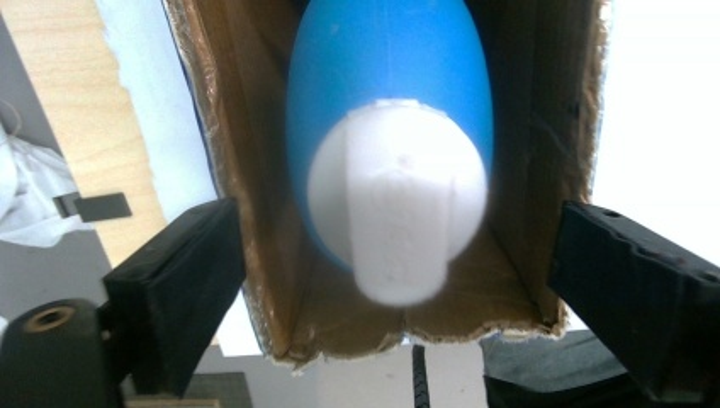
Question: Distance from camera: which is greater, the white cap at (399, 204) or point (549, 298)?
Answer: Point (549, 298)

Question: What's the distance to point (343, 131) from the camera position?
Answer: 0.075 m

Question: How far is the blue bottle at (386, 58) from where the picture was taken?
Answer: 0.073 m

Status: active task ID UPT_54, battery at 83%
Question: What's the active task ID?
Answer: UPT_54

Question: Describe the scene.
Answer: An open brown cardboard box with rough edges holds a blue bottle with a white cap. Black gripper jaws are visible on the left and right. A light wooden surface and some white material can be seen around the box.

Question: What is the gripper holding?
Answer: Nothing; its jaws are open.

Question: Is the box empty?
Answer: No, there's something in it.

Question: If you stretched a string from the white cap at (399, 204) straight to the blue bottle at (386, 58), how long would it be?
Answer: 0.029 m

